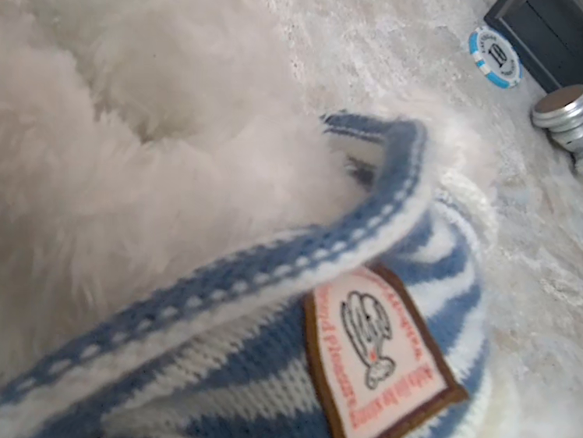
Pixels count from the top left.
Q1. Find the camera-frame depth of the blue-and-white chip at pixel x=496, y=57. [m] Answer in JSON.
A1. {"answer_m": 0.377}

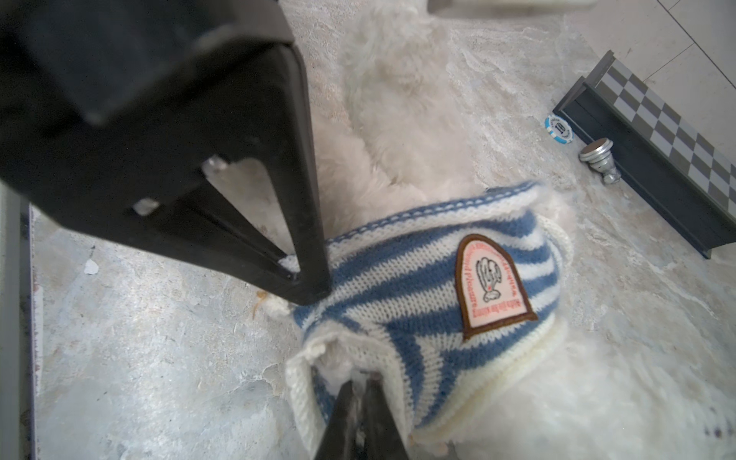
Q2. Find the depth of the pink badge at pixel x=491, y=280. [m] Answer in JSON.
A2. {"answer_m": 0.103}

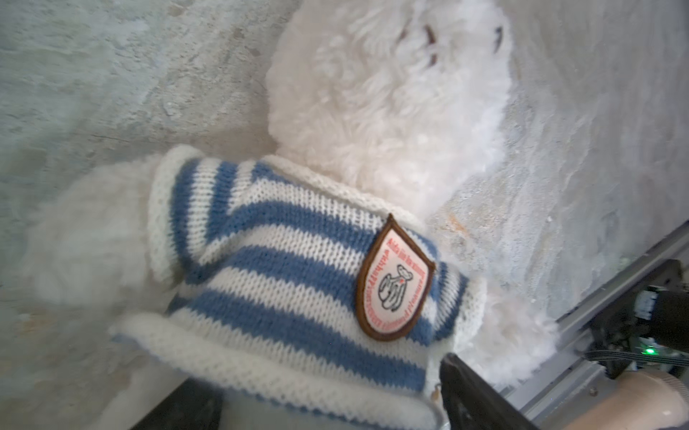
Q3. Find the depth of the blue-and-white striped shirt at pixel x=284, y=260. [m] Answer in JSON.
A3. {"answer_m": 0.078}

